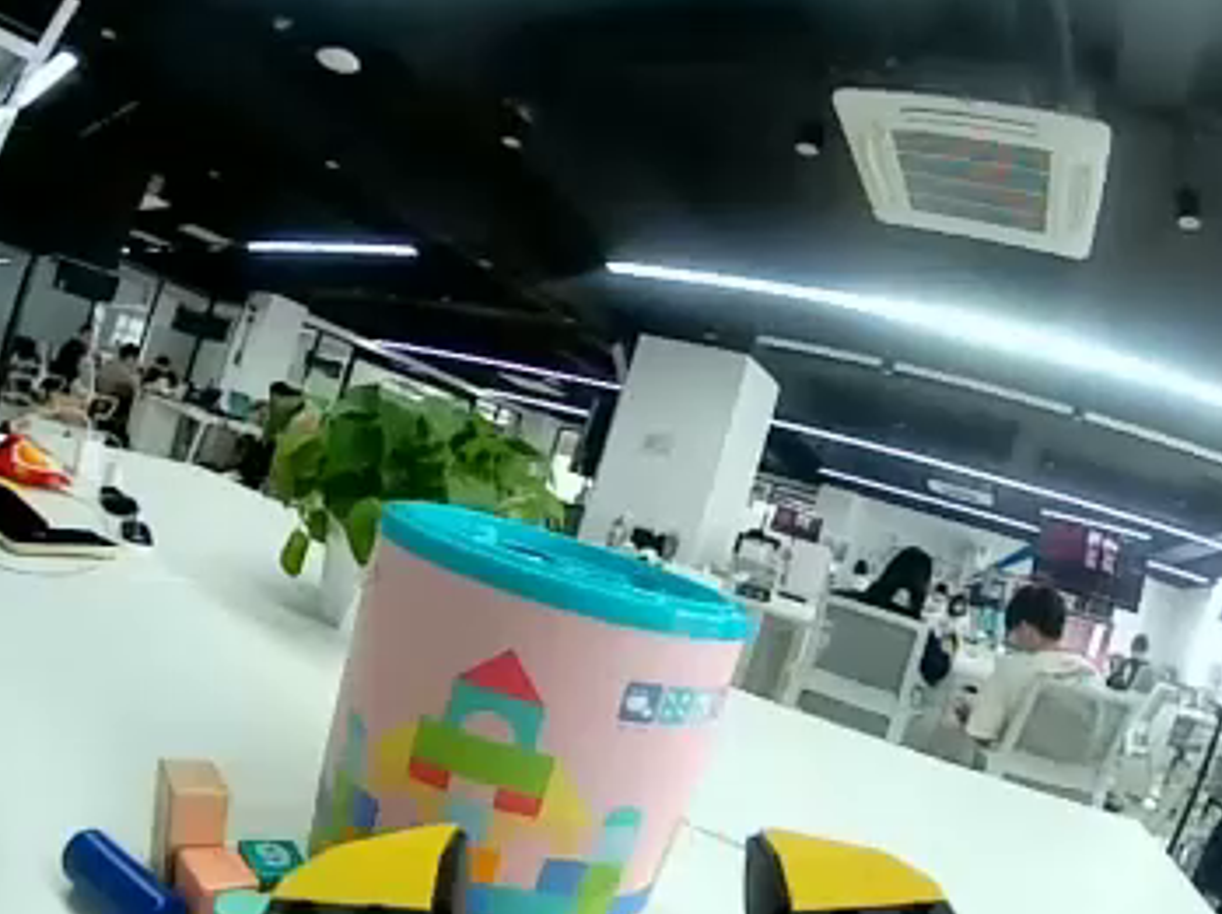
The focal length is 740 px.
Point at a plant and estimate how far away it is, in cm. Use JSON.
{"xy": [386, 446], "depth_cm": 75.8}
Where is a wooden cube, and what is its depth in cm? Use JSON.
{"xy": [190, 789], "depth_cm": 27.8}
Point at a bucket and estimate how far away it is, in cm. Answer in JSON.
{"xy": [533, 681], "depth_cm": 29.4}
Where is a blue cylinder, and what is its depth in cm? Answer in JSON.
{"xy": [106, 873], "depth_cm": 23.3}
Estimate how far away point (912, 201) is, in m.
2.54
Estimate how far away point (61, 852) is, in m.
0.26
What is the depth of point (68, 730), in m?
0.37
